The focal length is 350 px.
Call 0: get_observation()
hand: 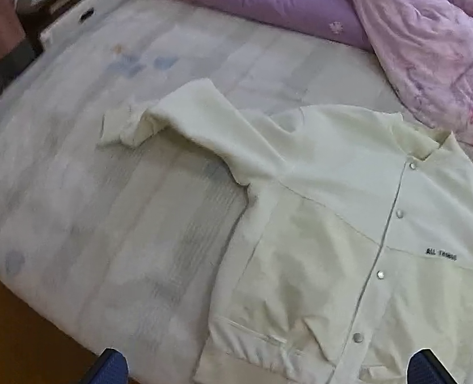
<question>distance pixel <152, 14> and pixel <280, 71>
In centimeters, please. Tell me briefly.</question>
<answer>The Euclidean distance from pixel <152, 14> to pixel <280, 71> measures 47.5 cm.</answer>
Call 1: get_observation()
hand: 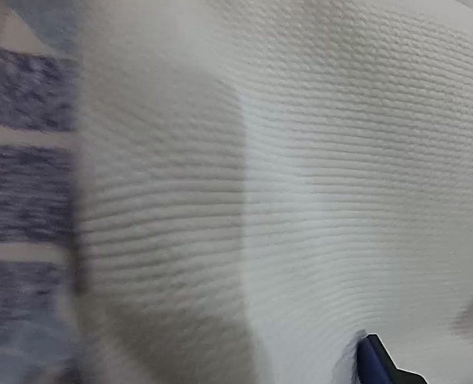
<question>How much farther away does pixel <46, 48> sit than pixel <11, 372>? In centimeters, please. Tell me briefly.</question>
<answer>The camera's distance to pixel <46, 48> is greater than its distance to pixel <11, 372> by 5.2 cm.</answer>
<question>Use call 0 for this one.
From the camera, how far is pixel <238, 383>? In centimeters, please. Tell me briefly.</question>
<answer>Pixel <238, 383> sits 46.1 cm from the camera.</answer>
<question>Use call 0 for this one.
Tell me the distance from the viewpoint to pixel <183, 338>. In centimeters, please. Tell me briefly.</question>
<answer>From the lens, pixel <183, 338> is about 50.9 cm away.</answer>
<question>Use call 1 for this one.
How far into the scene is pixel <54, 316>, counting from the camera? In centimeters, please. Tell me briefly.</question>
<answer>From the lens, pixel <54, 316> is about 16.3 cm away.</answer>
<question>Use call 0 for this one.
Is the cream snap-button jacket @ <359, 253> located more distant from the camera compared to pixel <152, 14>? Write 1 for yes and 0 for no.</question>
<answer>0</answer>
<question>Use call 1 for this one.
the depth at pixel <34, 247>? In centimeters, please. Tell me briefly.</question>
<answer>Measured from the camera, pixel <34, 247> is 17.0 cm away.</answer>
